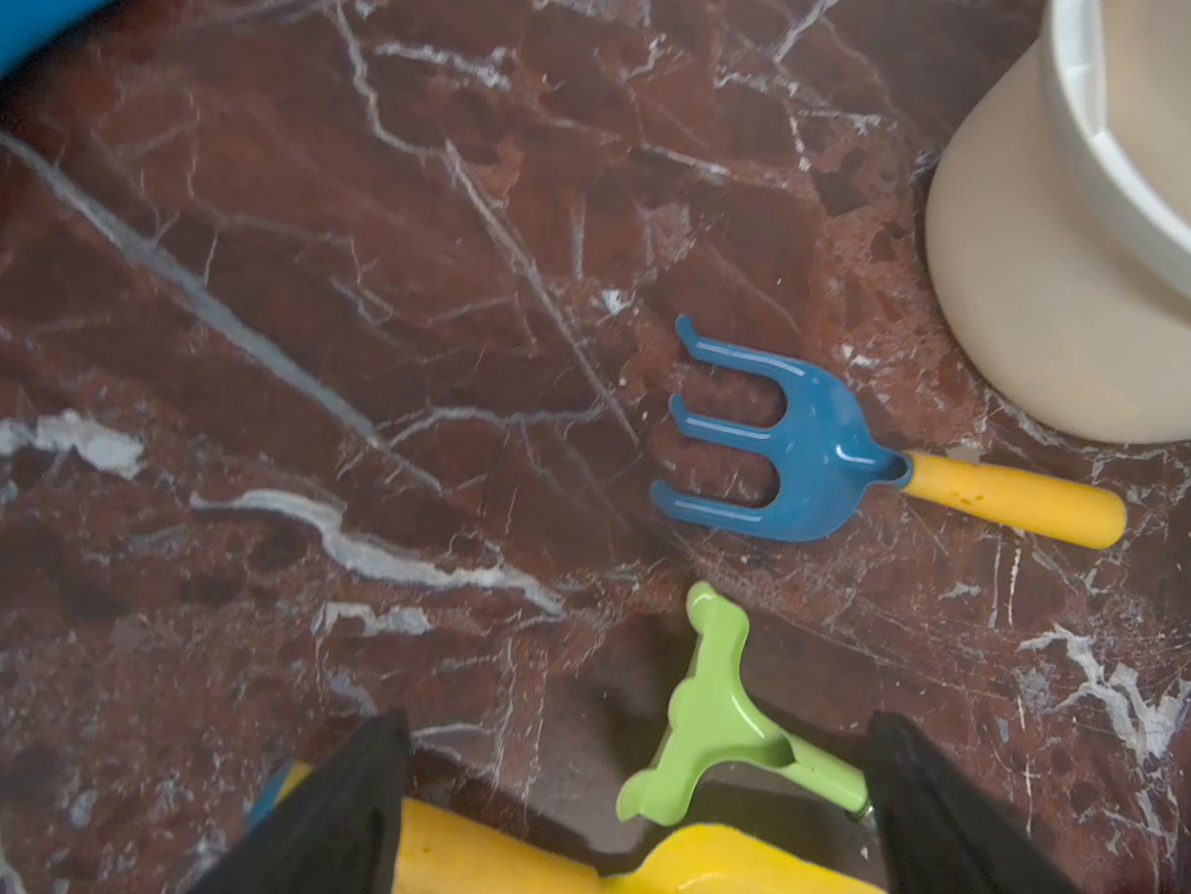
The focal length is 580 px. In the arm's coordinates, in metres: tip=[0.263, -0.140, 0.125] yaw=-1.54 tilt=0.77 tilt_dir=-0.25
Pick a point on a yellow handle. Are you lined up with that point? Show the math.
Yellow handle: pixel (1064, 510)
Where the gripper would land if it went straight down: (545, 657)
Gap right in the picture ≈ 0.214 m
Gap up in the picture ≈ 0.050 m
Picture right, in the arm's axes = (cos(yaw), sin(yaw)) = (cos(-1.54), sin(-1.54)) = (0.031, -1.000)
Picture up, in the arm's axes = (-sin(yaw), cos(yaw)) = (1.000, 0.031)
Move = gap right · picture right + gap up · picture up = 0.214 · (0.031, -1.000) + 0.050 · (1.000, 0.031) = (0.057, -0.212) m
Goal = tip + move = (0.263, -0.140) + (0.057, -0.212) = (0.320, -0.352) m
Length of the move = √(0.057² + (-0.212)²) = 0.220 m
Lined up (within 0.02 m)? 0.220 ≥ 0.02, so no
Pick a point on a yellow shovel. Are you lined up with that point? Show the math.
Yellow shovel: pixel (713, 884)
Where the gripper would land if it went straight down: (545, 657)
Gap right in the picture ≈ 0.057 m
Gap up in the picture ≈ -0.068 m
Picture right, in the arm's axes = (cos(yaw), sin(yaw)) = (cos(-1.54), sin(-1.54)) = (0.031, -1.000)
Picture up, in the arm's axes = (-sin(yaw), cos(yaw)) = (1.000, 0.031)
Move = gap right · picture right + gap up · picture up = 0.057 · (0.031, -1.000) + (-0.068) · (1.000, 0.031) = (-0.066, -0.059) m
Goal = tip + move = (0.263, -0.140) + (-0.066, -0.059) = (0.197, -0.199) m
Length of the move = √((-0.066)² + (-0.059)²) = 0.089 m
Lined up (within 0.02 m)? 0.089 ≥ 0.02, so no
